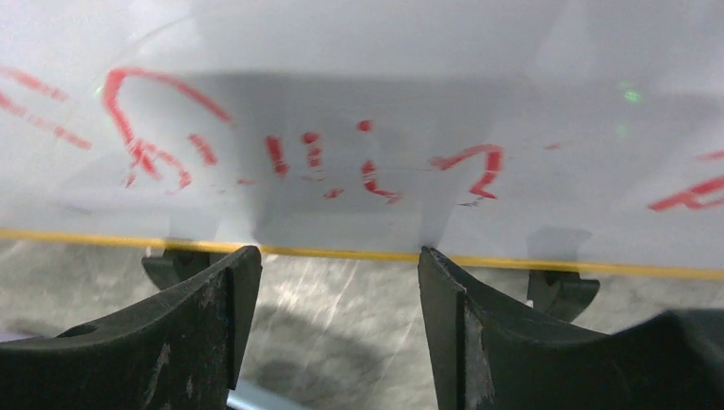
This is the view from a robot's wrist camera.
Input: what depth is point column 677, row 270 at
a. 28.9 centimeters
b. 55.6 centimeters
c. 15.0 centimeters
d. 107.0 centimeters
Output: c.
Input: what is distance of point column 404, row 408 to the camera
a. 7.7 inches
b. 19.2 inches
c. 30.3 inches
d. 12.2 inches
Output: a.
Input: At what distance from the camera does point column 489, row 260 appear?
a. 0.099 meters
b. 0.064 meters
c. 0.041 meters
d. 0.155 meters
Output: d.
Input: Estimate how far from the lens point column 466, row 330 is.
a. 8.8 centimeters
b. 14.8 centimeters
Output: a.
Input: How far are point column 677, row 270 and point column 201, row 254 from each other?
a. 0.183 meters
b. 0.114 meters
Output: a.
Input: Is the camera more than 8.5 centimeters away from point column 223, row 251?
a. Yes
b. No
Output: a.
